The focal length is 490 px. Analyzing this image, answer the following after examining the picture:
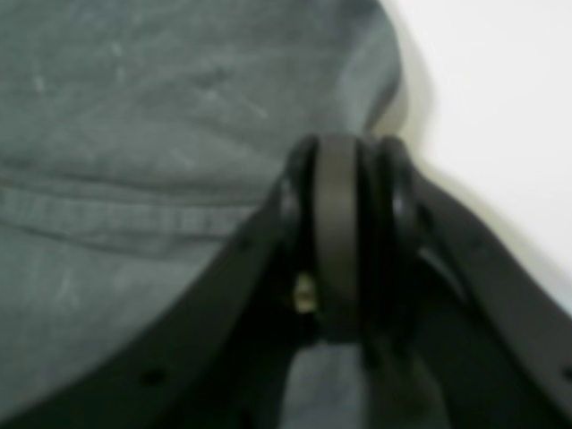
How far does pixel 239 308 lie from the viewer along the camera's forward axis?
0.233ft

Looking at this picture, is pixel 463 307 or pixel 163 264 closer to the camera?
pixel 463 307

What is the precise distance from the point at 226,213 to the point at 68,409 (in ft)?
0.22

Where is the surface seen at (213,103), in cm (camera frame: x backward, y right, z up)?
(-12.2, -1.7, 2.7)

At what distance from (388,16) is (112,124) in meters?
0.07

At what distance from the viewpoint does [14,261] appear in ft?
0.44

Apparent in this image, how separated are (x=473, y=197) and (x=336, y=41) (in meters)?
0.05

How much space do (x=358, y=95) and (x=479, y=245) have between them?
50mm

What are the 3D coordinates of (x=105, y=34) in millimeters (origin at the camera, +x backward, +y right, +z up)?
(-130, -44, 45)

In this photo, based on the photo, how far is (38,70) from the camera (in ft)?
0.44

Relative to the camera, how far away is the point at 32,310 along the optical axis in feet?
0.44

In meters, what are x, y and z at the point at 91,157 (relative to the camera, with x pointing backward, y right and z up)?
(-0.128, -0.047, 0.014)

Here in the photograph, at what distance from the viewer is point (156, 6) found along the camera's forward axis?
0.415 ft

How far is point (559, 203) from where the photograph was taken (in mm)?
107

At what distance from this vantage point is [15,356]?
137mm

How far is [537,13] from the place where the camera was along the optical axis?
106 mm

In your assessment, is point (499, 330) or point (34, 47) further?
point (34, 47)

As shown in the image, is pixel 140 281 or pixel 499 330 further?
pixel 140 281

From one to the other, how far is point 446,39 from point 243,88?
0.05 m

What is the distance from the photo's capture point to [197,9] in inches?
4.87
